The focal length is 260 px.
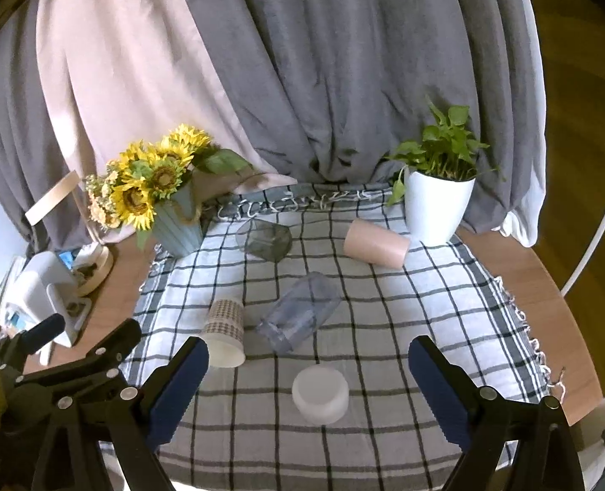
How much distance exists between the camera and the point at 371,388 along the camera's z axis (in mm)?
291

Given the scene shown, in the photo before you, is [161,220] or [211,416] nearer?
[211,416]

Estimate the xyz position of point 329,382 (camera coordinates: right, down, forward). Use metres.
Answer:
(0.029, 0.147, 0.253)

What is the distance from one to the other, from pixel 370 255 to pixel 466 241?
239mm

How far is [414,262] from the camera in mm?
450

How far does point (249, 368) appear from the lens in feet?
1.106

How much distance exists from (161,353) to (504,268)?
659 mm

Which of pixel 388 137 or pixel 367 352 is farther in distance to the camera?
pixel 388 137

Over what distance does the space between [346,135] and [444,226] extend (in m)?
0.267

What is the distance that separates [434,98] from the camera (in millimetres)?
405

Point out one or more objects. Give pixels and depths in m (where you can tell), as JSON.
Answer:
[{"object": "houndstooth paper cup", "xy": [224, 334], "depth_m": 0.316}, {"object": "small white cup", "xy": [321, 393], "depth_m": 0.243}, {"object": "pink cup", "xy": [376, 244], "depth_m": 0.425}, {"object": "clear plastic cup", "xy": [299, 312]}, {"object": "dark glass", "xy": [264, 239]}, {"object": "white plant pot", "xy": [435, 206], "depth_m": 0.416}]

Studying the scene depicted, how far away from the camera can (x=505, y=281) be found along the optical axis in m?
0.381

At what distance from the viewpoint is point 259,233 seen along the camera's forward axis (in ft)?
1.826

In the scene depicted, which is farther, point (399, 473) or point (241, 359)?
point (241, 359)

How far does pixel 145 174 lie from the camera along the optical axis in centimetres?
37.4

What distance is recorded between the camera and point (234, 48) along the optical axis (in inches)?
15.08

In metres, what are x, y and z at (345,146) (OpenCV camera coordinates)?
(0.090, -0.214, 0.526)

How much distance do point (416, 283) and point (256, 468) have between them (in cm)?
37.5
